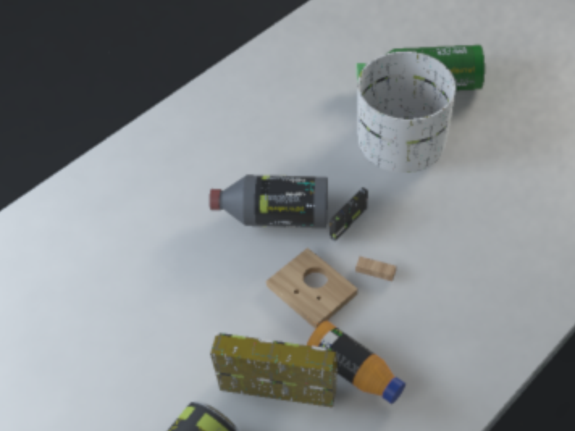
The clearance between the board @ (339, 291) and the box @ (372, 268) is 2.3 cm.
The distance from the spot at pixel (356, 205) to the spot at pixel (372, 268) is 9.4 cm.
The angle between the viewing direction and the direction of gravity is 38 deg.
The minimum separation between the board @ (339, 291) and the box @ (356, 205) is 3.8 cm.
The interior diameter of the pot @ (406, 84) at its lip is 13.0 cm.
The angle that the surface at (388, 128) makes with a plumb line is 0 deg.
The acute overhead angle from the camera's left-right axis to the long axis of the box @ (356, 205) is 50 deg.
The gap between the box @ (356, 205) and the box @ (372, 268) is 4.6 cm.
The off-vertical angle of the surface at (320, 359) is 90 deg.
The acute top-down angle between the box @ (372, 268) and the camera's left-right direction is 20 deg.
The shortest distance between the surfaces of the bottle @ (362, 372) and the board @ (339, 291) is 1.5 cm.
